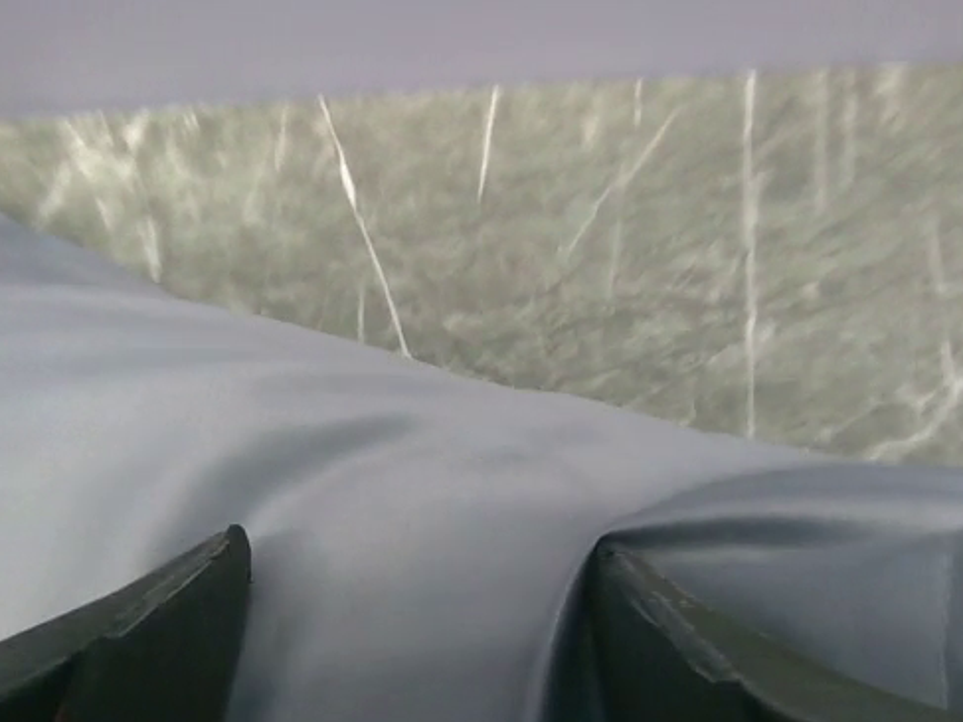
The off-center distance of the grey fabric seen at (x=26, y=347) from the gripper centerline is 14.0 centimetres left.
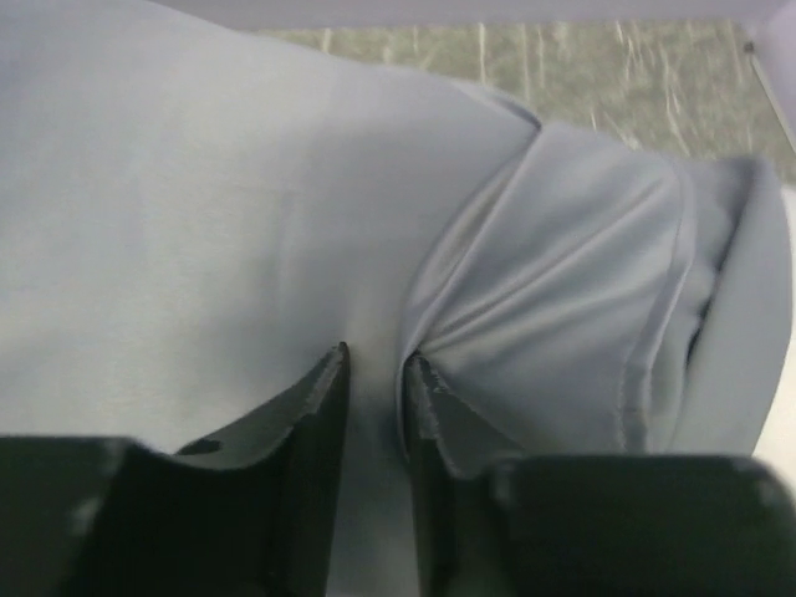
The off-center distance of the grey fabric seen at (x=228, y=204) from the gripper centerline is 5.9 centimetres left.
